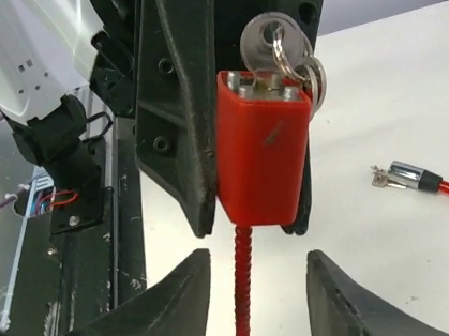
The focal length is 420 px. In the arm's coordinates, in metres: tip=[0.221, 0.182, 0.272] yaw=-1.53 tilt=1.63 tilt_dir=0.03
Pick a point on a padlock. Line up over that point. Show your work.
Padlock: at (259, 143)
Spot straight below the gripper: (259, 259)
Offset right in the picture ≈ 0.012 m
Offset up in the picture ≈ -0.020 m (measured in the arm's xy plane; from this camera angle, the point appears above the landing spot)
Picture right, in the arm's axes = (cos(yaw), sin(yaw)) = (cos(-1.53), sin(-1.53)) = (0.041, -0.999)
Picture up, in the arm's axes = (-sin(yaw), cos(yaw)) = (0.999, 0.041)
Move = offset right * picture right + offset up * picture up = 0.012 * (0.041, -0.999) + (-0.020) * (0.999, 0.041) = (-0.019, -0.013) m
Target = tip + move = (0.221, 0.182) + (-0.019, -0.013) = (0.202, 0.169) m
Distance to move = sqrt((-0.019)^2 + (-0.013)^2) = 0.023 m
Lined up before the move (within 0.02 m)? 0.023 >= 0.02, so no
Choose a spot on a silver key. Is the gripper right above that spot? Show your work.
Silver key: at (269, 39)
Spot straight below the gripper: (259, 259)
Offset right in the picture ≈ 0.016 m
Offset up in the picture ≈ 0.003 m
Picture right, in the arm's axes = (cos(yaw), sin(yaw)) = (cos(-1.53), sin(-1.53)) = (0.041, -0.999)
Picture up, in the arm's axes = (-sin(yaw), cos(yaw)) = (0.999, 0.041)
Move = offset right * picture right + offset up * picture up = 0.016 * (0.041, -0.999) + 0.003 * (0.999, 0.041) = (0.004, -0.016) m
Target = tip + move = (0.221, 0.182) + (0.004, -0.016) = (0.225, 0.166) m
Distance to move = sqrt(0.004^2 + (-0.016)^2) = 0.016 m
Lined up (within 0.02 m)? 0.016 < 0.02, so yes
